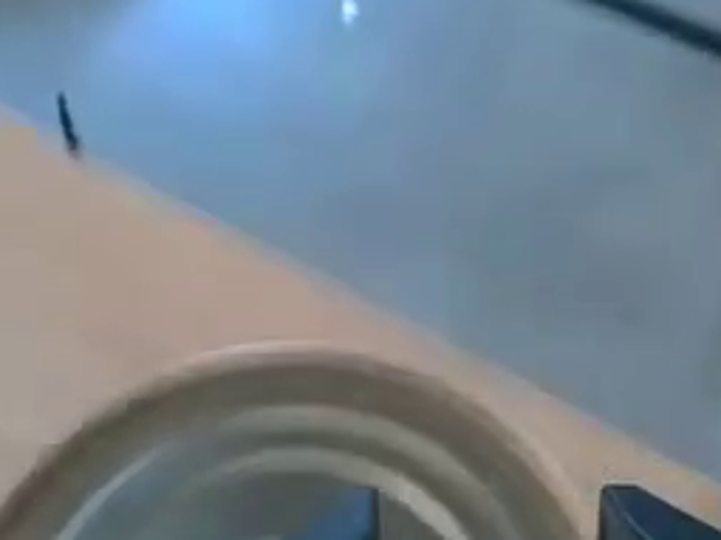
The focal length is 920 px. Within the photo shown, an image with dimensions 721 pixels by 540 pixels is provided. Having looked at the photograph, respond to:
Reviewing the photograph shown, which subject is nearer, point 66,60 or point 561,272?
point 561,272

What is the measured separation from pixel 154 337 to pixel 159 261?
0.75 inches

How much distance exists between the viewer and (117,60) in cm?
176.2

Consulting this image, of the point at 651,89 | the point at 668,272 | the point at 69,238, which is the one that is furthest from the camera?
the point at 651,89

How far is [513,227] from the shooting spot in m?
1.511

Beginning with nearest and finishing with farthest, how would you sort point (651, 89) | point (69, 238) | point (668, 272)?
point (69, 238), point (668, 272), point (651, 89)

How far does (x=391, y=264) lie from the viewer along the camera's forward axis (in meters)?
1.479

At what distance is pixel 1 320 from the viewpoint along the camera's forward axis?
0.634 feet

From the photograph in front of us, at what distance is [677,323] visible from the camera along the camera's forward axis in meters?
1.395

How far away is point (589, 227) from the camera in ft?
4.937

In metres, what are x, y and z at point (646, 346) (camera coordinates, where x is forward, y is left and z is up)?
(1.374, -0.437, -0.117)

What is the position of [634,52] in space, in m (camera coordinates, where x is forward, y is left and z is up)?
(1.731, -0.514, 0.402)

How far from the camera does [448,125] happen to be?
64.75 inches

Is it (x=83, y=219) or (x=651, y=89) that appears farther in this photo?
(x=651, y=89)

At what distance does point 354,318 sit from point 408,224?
133.6 cm

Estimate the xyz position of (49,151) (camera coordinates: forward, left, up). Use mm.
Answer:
(219, 71, 27)

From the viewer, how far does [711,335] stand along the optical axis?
1380 mm

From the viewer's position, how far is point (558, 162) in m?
1.586

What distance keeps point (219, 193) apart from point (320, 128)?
0.219 metres

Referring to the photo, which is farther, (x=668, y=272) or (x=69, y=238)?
(x=668, y=272)

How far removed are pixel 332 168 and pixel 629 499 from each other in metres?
1.517

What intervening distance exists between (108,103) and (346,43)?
1.461ft

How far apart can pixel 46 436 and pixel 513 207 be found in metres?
1.399
